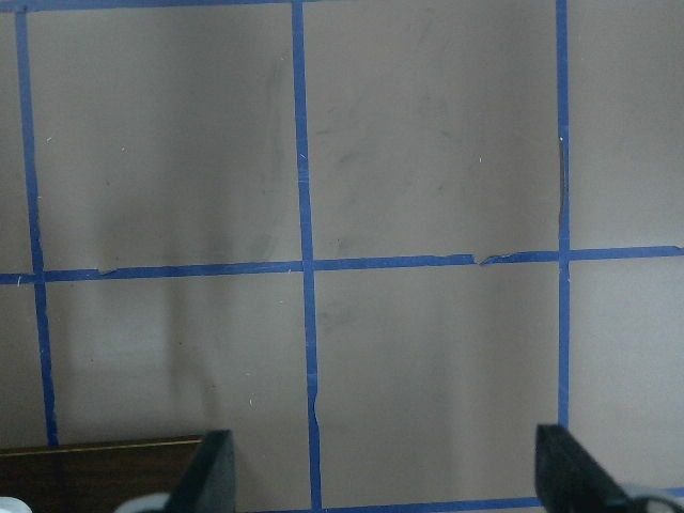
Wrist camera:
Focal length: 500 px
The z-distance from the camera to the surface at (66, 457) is 45 cm.
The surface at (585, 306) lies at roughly 47 cm from the camera.
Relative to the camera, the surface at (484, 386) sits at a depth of 47 cm.
